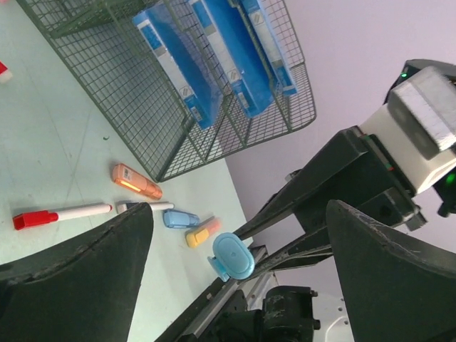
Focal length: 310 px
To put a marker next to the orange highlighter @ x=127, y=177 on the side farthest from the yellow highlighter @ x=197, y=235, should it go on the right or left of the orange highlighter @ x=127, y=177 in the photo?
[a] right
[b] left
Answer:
b
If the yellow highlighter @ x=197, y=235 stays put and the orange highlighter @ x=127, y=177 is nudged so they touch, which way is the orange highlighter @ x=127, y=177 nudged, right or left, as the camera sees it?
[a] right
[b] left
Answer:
a
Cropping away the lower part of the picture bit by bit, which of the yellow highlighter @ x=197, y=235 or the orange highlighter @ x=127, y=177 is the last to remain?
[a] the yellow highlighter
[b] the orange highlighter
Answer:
b
